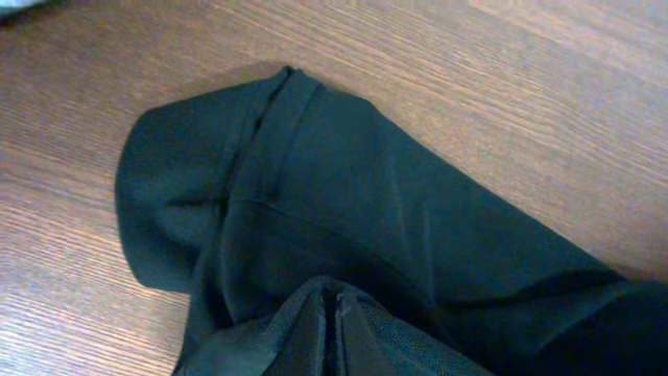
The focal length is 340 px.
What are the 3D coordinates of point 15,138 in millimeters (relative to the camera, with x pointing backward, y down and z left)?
(-207, -31, 197)

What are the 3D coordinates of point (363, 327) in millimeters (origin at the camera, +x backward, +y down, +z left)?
(-71, 29, -6)

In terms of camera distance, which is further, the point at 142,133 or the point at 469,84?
the point at 469,84

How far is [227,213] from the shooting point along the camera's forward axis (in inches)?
7.95

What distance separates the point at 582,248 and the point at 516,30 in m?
0.196

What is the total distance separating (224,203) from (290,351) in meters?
0.154

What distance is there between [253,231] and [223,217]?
19 millimetres

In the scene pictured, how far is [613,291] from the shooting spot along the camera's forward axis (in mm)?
237

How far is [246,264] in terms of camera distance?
19.5cm

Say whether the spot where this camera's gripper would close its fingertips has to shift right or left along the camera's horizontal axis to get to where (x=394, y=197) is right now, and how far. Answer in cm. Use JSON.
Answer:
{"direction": "right", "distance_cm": 4.0}

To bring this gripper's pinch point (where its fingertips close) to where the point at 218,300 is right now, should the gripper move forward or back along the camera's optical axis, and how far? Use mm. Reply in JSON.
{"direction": "forward", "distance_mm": 97}

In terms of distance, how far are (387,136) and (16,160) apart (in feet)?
0.766

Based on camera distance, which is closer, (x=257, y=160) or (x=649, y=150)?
(x=257, y=160)

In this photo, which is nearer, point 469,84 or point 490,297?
point 490,297

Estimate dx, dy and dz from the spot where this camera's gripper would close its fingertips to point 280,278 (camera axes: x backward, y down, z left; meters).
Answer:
(-0.102, 0.018, 0.031)

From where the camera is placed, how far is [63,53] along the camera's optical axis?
8.83 inches

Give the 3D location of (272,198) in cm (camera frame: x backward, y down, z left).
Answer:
(-20.9, 0.6, 3.8)

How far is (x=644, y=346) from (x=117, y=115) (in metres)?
0.385

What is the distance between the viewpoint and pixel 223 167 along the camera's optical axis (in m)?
0.208

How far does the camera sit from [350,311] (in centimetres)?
7.8

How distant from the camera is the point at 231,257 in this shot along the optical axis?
0.633 feet

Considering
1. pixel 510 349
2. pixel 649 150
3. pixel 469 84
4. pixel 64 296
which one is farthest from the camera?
pixel 649 150

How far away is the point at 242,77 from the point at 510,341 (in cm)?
25.6

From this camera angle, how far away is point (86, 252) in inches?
7.88

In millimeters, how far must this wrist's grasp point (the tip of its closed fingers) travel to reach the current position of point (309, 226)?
116

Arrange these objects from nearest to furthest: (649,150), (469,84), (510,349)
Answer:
(510,349), (469,84), (649,150)

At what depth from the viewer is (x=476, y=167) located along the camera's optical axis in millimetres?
264
